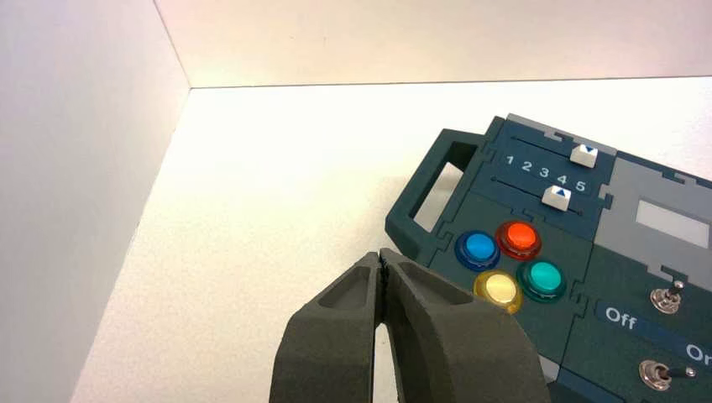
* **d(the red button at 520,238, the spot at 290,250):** 8.7 inches
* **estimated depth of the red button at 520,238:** 10.6 inches
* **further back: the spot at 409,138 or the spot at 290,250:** the spot at 409,138
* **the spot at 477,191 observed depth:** 11.9 inches
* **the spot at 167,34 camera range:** 18.5 inches
